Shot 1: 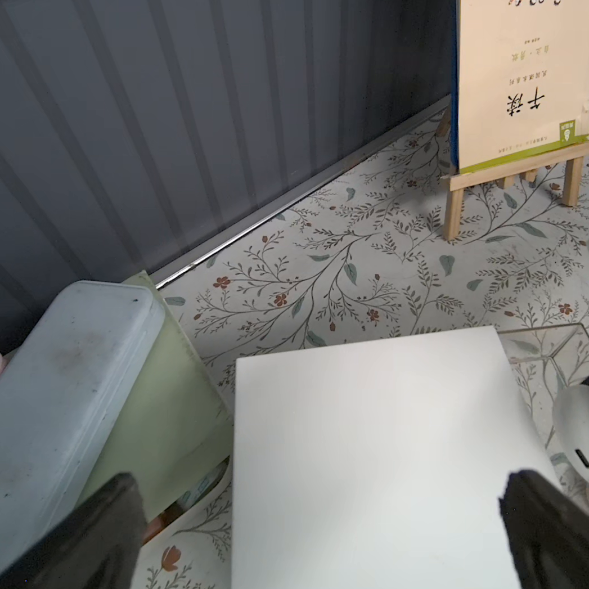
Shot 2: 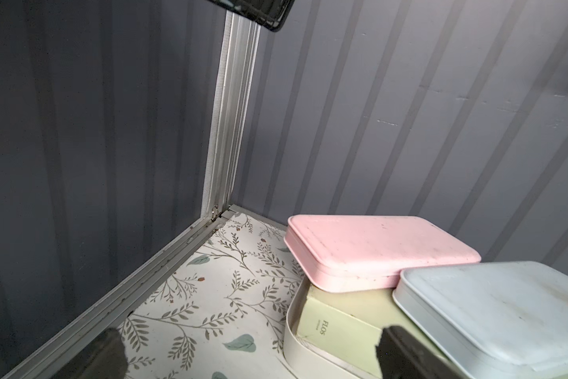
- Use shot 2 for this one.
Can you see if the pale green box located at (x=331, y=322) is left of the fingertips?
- No.
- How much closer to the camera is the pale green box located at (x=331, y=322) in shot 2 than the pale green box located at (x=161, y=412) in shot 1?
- 5.2 cm.
